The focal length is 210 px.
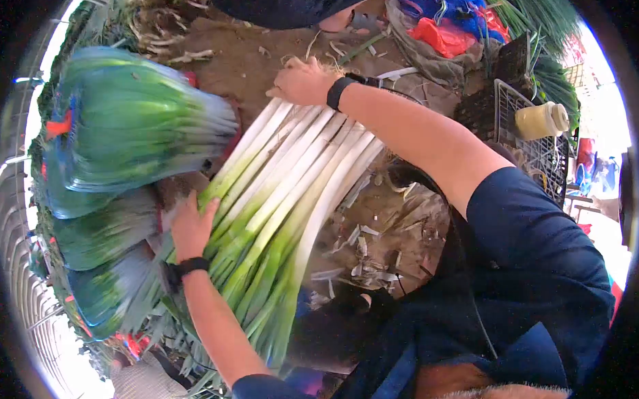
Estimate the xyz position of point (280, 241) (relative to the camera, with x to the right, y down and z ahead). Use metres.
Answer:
(-0.073, 0.078, 0.384)

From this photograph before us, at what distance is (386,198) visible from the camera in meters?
0.748

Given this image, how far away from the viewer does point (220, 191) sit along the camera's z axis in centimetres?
39.0

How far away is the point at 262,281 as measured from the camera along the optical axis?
374 mm

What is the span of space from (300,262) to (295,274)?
2.6 cm

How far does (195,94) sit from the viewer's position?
0.480 m

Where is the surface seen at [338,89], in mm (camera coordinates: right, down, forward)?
(30, -170, 292)

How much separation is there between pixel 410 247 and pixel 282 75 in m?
0.732

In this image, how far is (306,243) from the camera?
0.374 m

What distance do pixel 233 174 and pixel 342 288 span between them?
613 mm

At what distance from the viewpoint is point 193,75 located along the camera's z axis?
702mm

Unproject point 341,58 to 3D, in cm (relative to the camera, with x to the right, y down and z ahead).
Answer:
(8.7, -54.6, 68.0)

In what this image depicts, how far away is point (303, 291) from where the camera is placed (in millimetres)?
810

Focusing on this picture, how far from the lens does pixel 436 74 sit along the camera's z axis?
0.611 m

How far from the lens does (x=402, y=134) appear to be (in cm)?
24.7
